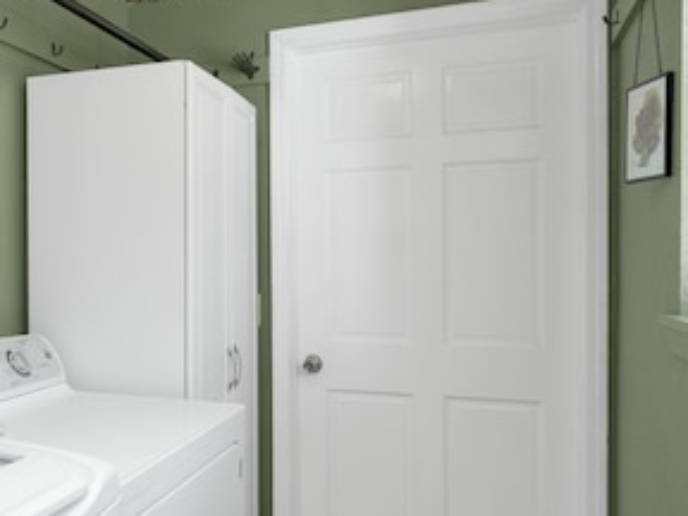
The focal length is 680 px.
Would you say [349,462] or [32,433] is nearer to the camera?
[32,433]

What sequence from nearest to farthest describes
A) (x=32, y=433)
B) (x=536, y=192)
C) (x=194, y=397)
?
(x=32, y=433), (x=194, y=397), (x=536, y=192)

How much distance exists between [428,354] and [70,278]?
4.15 feet

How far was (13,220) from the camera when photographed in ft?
6.40

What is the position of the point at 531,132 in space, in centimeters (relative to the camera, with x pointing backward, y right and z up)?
(-243, 59, 41)

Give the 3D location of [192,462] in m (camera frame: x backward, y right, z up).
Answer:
(-1.46, -0.34, -0.45)

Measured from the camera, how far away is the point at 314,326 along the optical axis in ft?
8.38

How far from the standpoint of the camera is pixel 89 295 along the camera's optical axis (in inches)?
76.7

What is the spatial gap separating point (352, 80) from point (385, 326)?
2.95 feet

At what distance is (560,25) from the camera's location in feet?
7.95

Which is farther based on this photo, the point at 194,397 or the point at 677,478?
the point at 194,397

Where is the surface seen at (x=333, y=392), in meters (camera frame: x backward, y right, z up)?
(-2.55, -0.06, -0.50)

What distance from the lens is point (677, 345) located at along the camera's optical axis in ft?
5.17

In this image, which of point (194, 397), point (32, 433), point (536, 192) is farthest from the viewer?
point (536, 192)

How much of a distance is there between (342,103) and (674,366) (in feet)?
4.57

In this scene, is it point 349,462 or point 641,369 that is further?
point 349,462

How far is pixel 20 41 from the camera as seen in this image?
1.97 metres

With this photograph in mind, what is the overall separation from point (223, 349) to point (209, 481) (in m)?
0.65

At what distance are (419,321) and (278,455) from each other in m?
0.71

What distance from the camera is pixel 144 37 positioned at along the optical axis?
265 cm

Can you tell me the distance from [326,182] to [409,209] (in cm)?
31

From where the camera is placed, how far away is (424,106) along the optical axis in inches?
97.9

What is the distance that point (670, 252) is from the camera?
5.52ft
